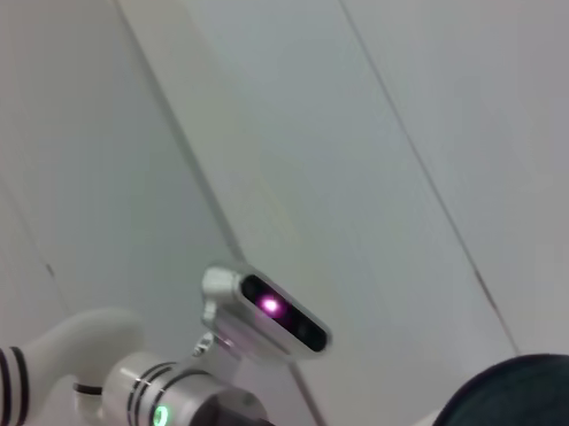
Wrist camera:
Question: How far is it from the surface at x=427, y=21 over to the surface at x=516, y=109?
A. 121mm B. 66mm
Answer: A

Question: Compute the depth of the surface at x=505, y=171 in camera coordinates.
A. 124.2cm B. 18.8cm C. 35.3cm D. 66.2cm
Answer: D

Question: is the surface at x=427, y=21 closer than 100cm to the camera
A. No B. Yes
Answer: B

